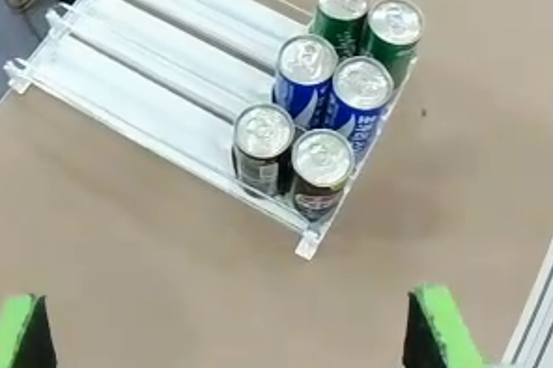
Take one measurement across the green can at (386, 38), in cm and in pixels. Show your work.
True size ~ 4.9 cm
Edges: (364, 33), (417, 46)
Size in the image = sqrt((417 - 364)**2 + (46 - 33)**2) = 55 px
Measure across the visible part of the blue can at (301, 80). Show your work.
True size ~ 4.5 cm
Edges: (278, 76), (329, 87)
Size in the image = sqrt((329 - 278)**2 + (87 - 76)**2) = 52 px
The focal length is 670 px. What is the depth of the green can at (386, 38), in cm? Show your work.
Depth = focal length * true size / size in the image = 670 * 4.9 / 55 = 59.7 cm
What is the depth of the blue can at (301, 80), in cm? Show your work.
Depth = focal length * true size / size in the image = 670 * 4.5 / 52 = 58.0 cm
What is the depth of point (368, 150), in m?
0.68
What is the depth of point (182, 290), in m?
0.63
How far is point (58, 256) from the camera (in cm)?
64.7
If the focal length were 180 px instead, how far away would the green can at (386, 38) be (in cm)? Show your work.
Depth = focal length * true size / size in the image = 180 * 4.9 / 55 = 16.0 cm
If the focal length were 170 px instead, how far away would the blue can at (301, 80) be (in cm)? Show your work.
Depth = focal length * true size / size in the image = 170 * 4.5 / 52 = 14.7 cm
